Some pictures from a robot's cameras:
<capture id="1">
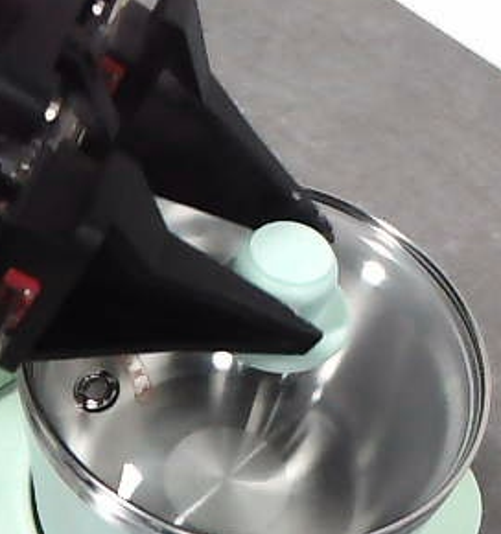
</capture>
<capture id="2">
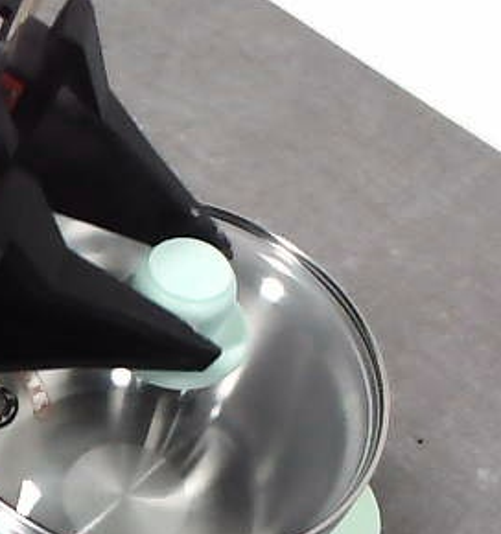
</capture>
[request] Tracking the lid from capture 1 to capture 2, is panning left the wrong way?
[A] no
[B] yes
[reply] [A] no
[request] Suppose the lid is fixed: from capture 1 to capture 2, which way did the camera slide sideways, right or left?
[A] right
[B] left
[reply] [A] right
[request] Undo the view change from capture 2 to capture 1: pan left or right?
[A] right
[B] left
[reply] [A] right
